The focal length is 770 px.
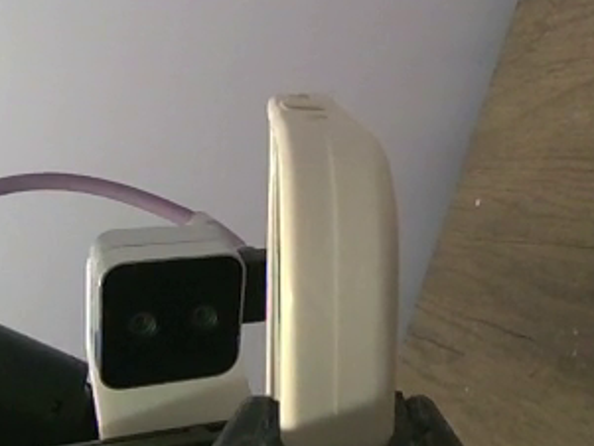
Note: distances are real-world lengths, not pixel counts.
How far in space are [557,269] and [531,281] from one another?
29mm

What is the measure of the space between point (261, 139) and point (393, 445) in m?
0.63

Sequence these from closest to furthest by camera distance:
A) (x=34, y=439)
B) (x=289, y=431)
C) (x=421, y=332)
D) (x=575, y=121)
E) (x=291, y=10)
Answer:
1. (x=289, y=431)
2. (x=34, y=439)
3. (x=575, y=121)
4. (x=421, y=332)
5. (x=291, y=10)

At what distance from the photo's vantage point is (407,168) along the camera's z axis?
73.2 centimetres

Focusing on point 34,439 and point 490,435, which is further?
point 490,435

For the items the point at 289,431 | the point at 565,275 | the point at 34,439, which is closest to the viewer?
the point at 289,431

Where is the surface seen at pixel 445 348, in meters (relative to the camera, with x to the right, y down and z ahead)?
(0.114, 0.096, 0.597)

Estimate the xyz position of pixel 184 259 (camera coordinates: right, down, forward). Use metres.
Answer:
(-0.031, 0.010, 0.216)

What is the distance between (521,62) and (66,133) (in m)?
0.39

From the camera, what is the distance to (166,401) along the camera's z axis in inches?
9.05

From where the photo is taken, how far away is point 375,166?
8.0 centimetres

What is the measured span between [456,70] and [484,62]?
3.1 cm

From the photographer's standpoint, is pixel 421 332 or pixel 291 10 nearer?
pixel 421 332

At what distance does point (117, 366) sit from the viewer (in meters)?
0.22

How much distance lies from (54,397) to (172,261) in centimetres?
10.8

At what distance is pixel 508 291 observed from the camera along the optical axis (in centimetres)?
53.7

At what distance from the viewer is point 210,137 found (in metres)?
0.69

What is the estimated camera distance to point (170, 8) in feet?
2.20

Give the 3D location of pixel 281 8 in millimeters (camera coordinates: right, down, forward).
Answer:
(-14, -196, 693)

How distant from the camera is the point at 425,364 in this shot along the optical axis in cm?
62.2

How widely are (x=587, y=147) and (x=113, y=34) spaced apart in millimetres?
403

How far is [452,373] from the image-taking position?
574 millimetres

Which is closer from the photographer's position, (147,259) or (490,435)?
(147,259)
